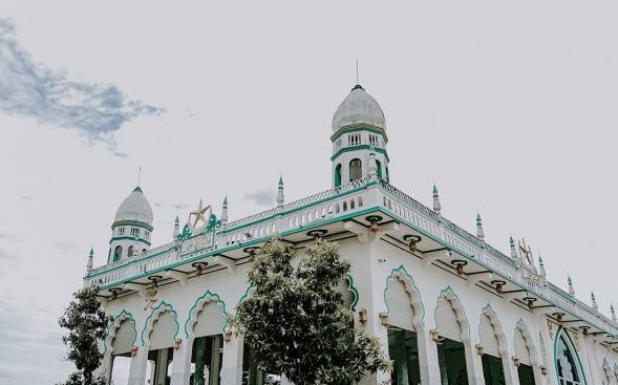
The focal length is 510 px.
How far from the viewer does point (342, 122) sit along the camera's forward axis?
19.2m

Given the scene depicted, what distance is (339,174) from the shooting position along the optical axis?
18.8 meters

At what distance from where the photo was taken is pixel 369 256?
43.2 feet

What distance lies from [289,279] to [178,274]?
24.7 feet

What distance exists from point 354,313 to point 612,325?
70.5 feet

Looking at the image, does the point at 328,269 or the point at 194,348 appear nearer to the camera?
the point at 328,269

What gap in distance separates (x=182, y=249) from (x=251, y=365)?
15.1 ft

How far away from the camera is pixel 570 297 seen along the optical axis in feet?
77.1

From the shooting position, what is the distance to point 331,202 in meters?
14.0

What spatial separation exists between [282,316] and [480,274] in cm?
863

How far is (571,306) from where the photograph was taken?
2302 centimetres

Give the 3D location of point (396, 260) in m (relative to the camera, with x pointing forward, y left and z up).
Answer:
(14.14, -2.38, -1.88)

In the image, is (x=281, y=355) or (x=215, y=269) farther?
(x=215, y=269)

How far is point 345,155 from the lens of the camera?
18.8 metres

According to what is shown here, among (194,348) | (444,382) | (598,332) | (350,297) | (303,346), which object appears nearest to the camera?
(303,346)

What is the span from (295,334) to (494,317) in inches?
388

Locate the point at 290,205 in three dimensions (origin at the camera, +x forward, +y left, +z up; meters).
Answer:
(15.08, 0.57, -0.39)

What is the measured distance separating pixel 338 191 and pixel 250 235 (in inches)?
127

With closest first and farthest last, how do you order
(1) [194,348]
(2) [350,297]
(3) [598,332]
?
(2) [350,297]
(1) [194,348]
(3) [598,332]

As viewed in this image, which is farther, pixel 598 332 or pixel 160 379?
pixel 598 332

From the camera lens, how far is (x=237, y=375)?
1474 cm

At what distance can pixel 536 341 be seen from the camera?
20174 mm

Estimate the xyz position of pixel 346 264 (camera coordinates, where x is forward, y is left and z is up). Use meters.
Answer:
(11.73, -0.85, -1.67)
